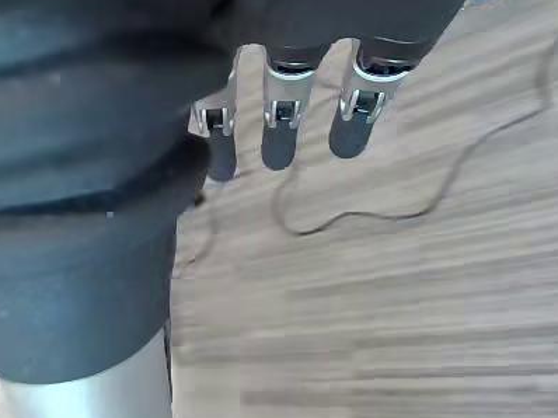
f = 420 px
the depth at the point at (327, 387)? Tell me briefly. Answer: It's roughly 0.651 m from the lens.
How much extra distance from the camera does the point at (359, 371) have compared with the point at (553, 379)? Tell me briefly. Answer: Close to 0.108 m.
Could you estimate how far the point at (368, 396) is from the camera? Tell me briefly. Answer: Around 0.618 m.
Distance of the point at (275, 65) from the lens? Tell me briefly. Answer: Somewhere near 0.141 m.
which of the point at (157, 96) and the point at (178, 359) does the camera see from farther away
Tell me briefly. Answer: Probably the point at (178, 359).
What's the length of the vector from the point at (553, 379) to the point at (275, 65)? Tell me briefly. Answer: Around 0.555 m.
